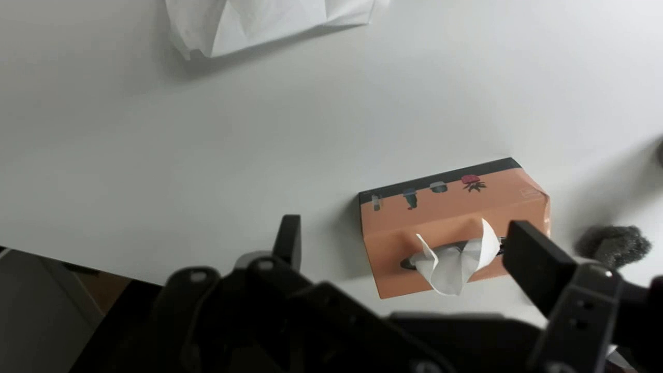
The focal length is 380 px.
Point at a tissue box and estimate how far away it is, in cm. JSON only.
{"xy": [432, 220], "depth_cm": 48.8}
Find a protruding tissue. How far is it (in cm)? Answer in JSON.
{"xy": [449, 273], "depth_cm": 44.4}
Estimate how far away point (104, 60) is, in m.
0.525
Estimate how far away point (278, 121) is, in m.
0.559
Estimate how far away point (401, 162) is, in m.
0.585
